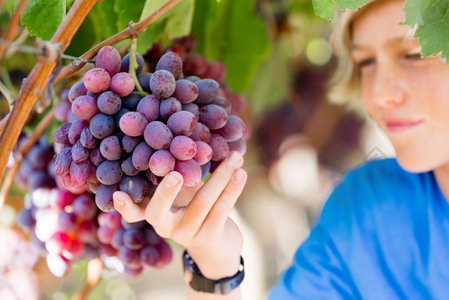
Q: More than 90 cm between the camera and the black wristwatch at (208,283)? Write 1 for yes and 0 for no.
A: 0
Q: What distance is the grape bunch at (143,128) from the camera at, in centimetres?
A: It's roughly 34.0 cm from the lens.
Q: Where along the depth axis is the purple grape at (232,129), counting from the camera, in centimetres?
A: Looks like 38.6 cm.
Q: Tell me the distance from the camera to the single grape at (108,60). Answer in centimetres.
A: Approximately 35.0 cm.
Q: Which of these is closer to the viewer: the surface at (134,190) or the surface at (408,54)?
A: That would be the surface at (134,190).
